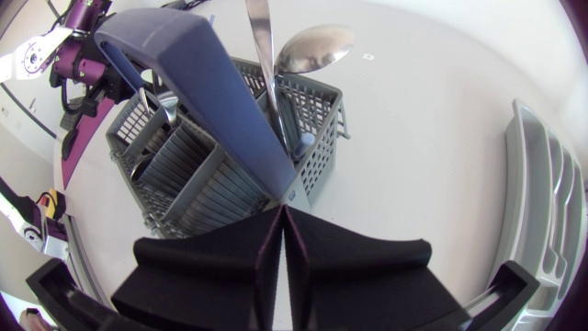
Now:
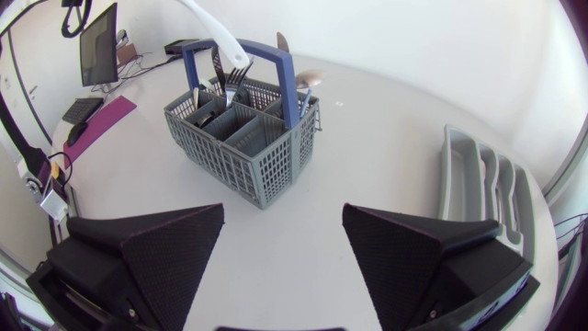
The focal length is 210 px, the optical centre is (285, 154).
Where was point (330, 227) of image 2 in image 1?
hidden
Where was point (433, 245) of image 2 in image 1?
on the gripper
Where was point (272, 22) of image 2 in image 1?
out of view
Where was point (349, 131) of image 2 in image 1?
[390, 104]
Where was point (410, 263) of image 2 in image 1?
on the gripper
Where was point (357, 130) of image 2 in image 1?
[401, 100]
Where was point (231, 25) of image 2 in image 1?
out of view
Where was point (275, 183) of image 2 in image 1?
hidden
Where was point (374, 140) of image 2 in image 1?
[426, 117]
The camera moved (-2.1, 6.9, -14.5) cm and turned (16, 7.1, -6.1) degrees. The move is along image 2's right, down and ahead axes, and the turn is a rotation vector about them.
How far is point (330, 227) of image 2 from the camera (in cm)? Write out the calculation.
Match in image 1: hidden, so can't triangulate
Depth by eye ≈ 28.2 cm
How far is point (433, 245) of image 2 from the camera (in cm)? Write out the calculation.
Match in image 1: it moves with the camera, so can't triangulate
Depth by eye ≈ 4.3 cm
